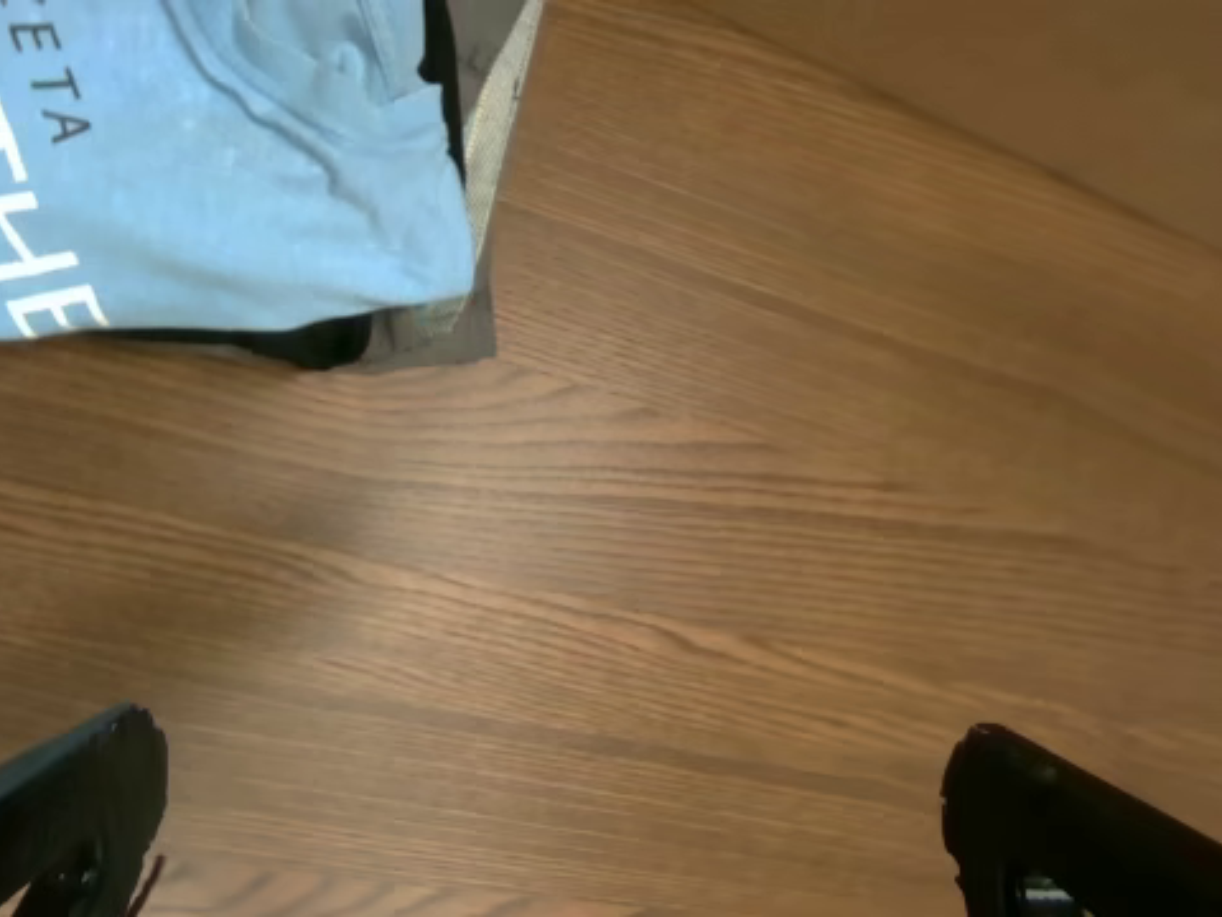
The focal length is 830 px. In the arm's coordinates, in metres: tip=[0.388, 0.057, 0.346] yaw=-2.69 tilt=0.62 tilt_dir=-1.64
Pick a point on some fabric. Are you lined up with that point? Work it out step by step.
Fabric: pixel (146, 164)
Spot straight below the gripper: (326, 569)
Error right in the image ≈ -0.078 m
Error up in the image ≈ 0.158 m
Image right, in the arm's axes = (cos(yaw), sin(yaw)) = (cos(-2.69), sin(-2.69)) = (-0.900, -0.436)
Image up, in the arm's axes = (-sin(yaw), cos(yaw)) = (0.436, -0.900)
Move = error right × image right + error up × image up = -0.078 × (-0.900, -0.436) + 0.158 × (0.436, -0.900) = (0.139, -0.108) m
Goal = tip + move = (0.388, 0.057) + (0.139, -0.108) = (0.527, -0.051) m
Distance to move = √(0.139² + (-0.108)²) = 0.176 m
Lined up (within 0.02 m)? 0.176 ≥ 0.02, so no
